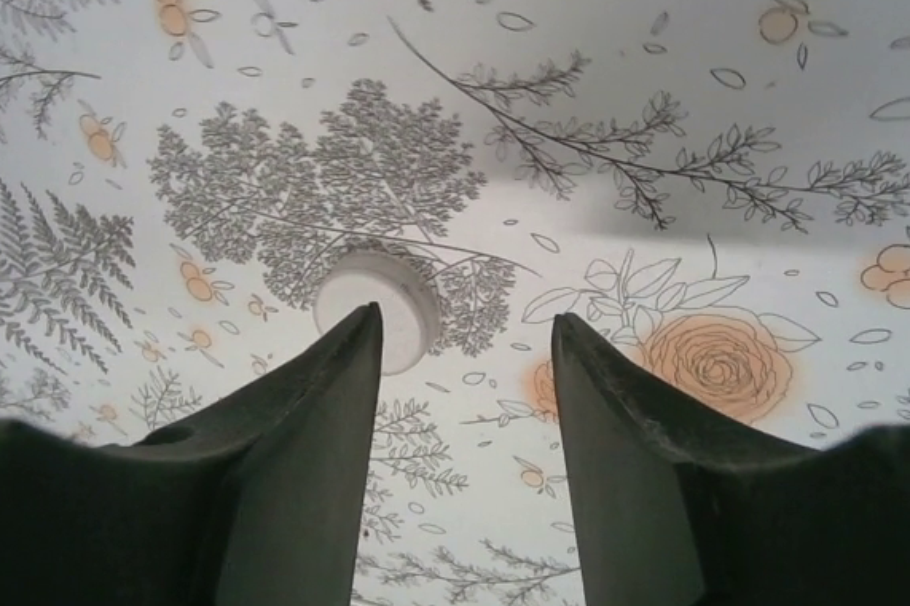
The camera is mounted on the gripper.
fingertips to the white cap at (404, 335), forward component along the gripper's axis only in centimetres?
Answer:
2.1
From fingertips to the table cover at (678, 55), what's the distance in centimetres?
Answer:
7.9
sideways move needed to align with the white cap at (404, 335) in centimetres? Count right as positive.
Answer:
-2.0
